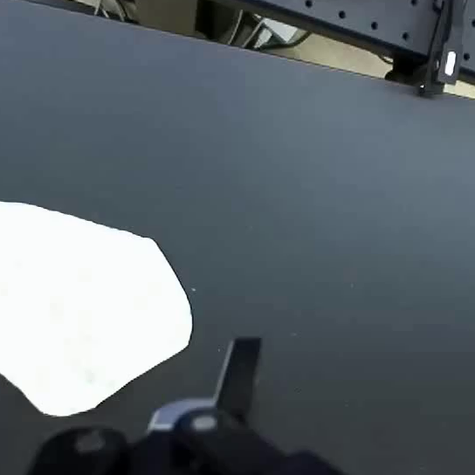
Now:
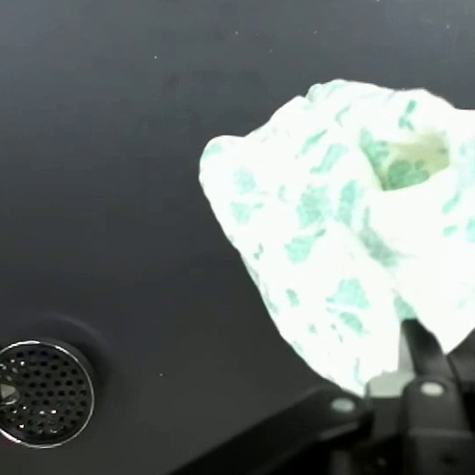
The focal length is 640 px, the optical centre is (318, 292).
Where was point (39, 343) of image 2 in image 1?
out of view
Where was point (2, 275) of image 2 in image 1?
out of view
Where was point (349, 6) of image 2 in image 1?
[194, 353]
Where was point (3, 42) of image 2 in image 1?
out of view
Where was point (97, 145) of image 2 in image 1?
out of view
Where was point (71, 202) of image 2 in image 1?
out of view
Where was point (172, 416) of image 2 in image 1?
out of view
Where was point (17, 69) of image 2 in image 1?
out of view
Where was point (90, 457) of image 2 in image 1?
out of view
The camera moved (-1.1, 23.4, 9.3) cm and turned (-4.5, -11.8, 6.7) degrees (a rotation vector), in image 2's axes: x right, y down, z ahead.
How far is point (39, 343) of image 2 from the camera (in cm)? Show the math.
Match in image 1: out of view, so can't triangulate
Depth ~ 51.0 cm
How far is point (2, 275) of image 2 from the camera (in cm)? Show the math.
Match in image 1: out of view, so can't triangulate
Depth ~ 52.5 cm
